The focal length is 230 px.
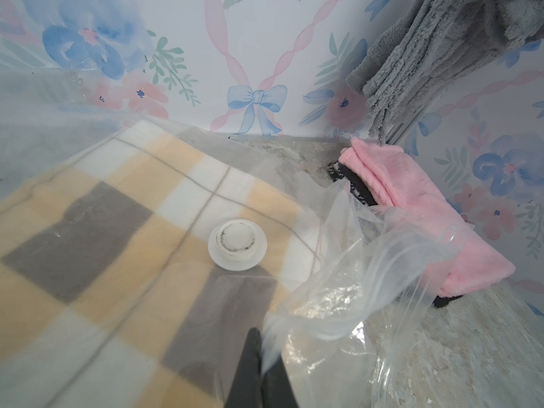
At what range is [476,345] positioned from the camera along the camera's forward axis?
39.6cm

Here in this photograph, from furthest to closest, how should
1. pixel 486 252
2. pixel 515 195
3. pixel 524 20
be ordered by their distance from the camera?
pixel 515 195 > pixel 486 252 > pixel 524 20

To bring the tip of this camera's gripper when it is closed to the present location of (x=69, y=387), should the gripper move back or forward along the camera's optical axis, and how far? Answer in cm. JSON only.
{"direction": "forward", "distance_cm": 2.7}

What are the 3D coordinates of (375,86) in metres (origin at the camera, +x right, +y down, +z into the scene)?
(0.197, -0.210, 0.450)

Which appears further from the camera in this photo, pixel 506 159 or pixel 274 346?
pixel 506 159

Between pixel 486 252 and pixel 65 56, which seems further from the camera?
pixel 486 252

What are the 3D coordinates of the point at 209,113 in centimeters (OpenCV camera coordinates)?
(-14.0, -18.6, 50.1)

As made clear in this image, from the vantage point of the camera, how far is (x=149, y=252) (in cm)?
19.0

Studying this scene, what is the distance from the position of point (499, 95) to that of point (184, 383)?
80.1cm

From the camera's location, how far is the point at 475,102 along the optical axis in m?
0.604

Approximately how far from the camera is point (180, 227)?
0.705 feet

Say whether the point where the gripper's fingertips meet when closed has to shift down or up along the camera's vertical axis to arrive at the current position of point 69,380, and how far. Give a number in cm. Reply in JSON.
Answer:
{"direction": "down", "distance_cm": 4.3}

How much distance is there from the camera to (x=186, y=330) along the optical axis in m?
0.161

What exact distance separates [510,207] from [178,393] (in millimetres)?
762

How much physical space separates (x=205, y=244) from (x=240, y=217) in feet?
0.157

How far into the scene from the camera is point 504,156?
22.29 inches

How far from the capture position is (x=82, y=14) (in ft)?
1.065

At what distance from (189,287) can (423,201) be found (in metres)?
0.479

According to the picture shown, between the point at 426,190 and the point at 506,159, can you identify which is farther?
the point at 506,159

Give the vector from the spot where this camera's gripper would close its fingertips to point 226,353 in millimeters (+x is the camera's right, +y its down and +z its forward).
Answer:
(-29, 49, 67)

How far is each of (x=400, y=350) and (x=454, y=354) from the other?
0.108m

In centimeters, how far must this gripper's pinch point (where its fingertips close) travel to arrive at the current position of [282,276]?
12.2

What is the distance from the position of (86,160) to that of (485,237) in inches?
33.28

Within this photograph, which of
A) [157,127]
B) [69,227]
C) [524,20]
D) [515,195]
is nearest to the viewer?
[69,227]

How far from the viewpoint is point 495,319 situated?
0.446m

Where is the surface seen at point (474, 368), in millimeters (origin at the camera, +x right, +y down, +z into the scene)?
(316, 242, 367)

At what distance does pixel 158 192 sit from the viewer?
230 millimetres
